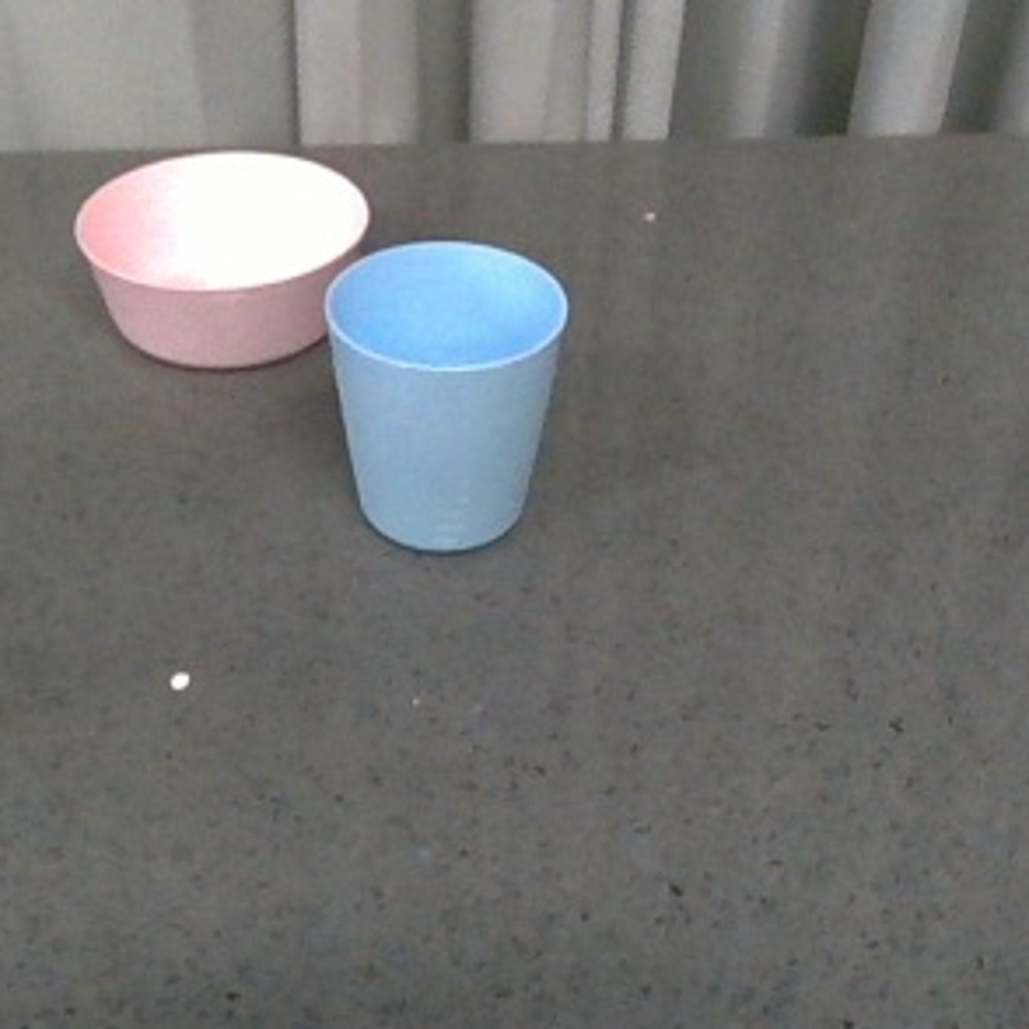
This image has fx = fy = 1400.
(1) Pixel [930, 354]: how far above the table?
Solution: 0.0 cm
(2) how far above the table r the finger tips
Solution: 22.7 cm
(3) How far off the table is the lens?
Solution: 30.0 cm
